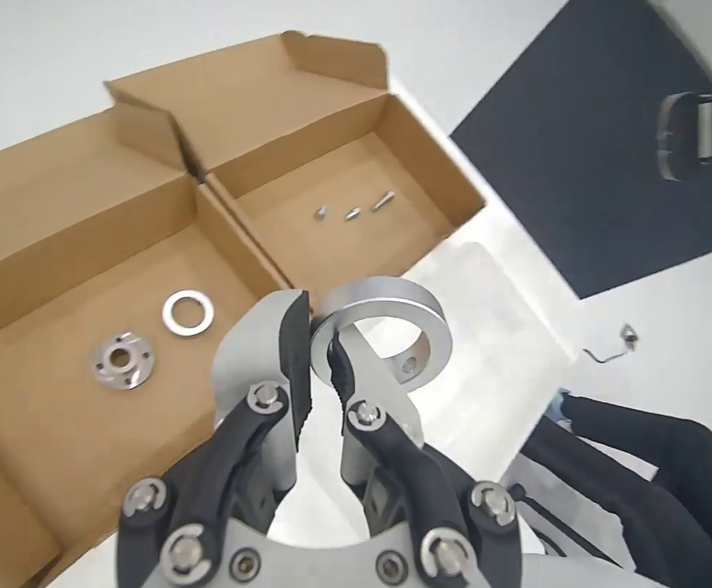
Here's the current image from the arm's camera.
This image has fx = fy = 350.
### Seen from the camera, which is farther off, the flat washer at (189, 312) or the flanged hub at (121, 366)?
The flat washer

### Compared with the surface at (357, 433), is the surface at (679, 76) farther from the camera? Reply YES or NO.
YES

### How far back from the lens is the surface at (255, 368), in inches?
3.8in

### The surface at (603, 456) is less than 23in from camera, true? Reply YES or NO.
NO

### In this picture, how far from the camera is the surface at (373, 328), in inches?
17.6in

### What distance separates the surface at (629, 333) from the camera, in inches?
74.8in

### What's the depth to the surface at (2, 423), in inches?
10.0in

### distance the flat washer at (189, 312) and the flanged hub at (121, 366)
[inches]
3.4in

